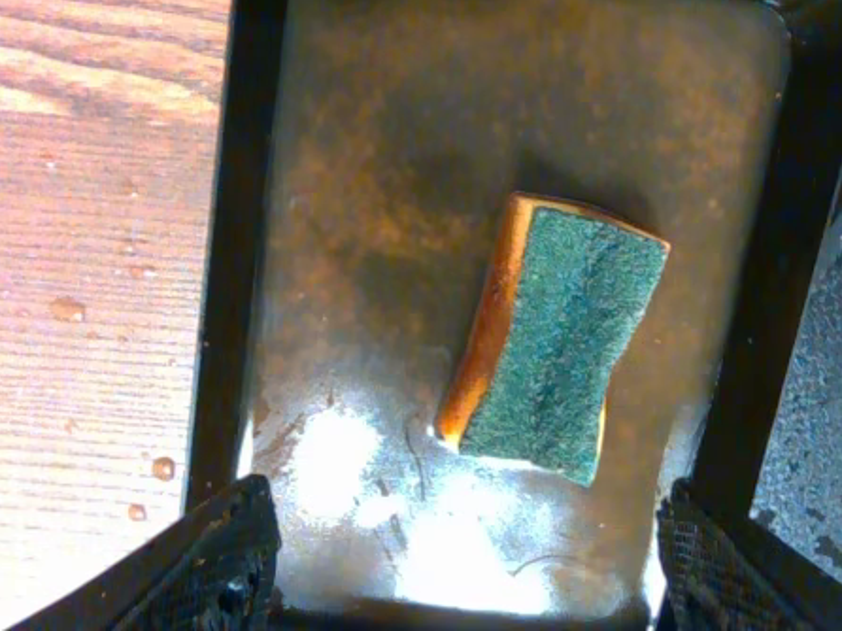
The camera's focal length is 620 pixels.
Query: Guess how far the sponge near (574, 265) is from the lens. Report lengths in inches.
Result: 7.7 in
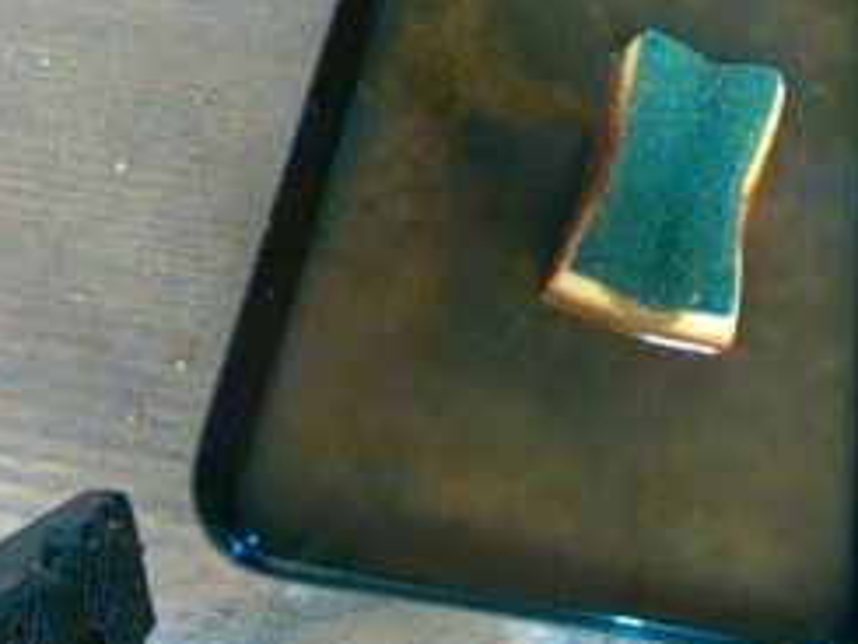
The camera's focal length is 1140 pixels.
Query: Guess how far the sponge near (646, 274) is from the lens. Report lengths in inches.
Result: 12.8 in
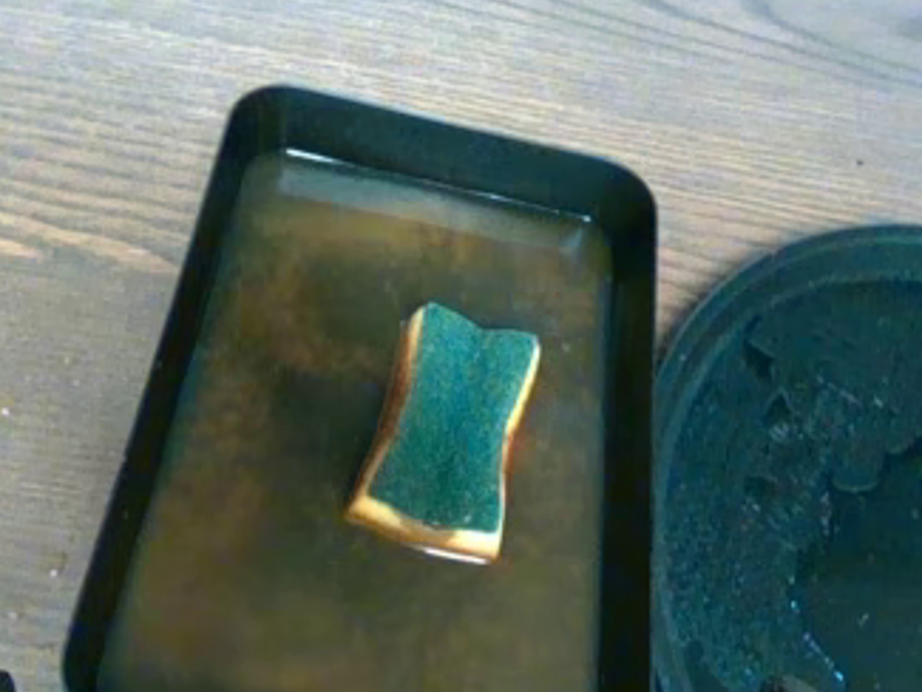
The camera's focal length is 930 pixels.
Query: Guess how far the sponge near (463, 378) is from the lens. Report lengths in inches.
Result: 13.8 in
